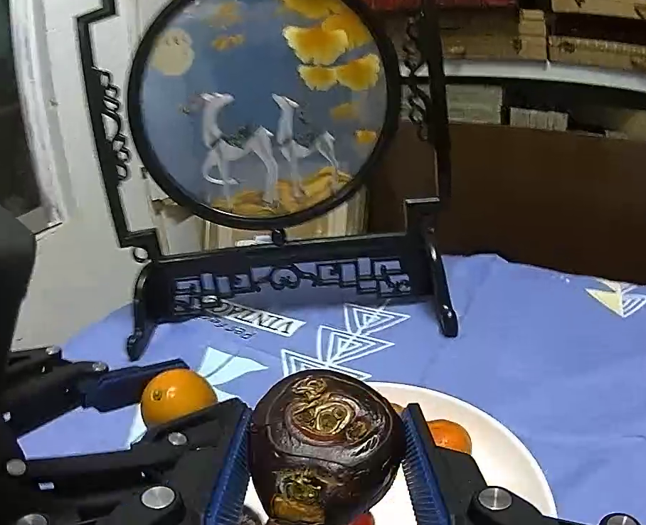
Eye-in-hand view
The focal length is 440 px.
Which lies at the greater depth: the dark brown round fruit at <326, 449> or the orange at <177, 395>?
the orange
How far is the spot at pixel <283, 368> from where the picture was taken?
43.8 centimetres
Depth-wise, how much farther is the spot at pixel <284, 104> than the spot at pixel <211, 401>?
26.6 centimetres
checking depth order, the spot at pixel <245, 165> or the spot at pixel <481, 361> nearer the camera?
the spot at pixel <481, 361>
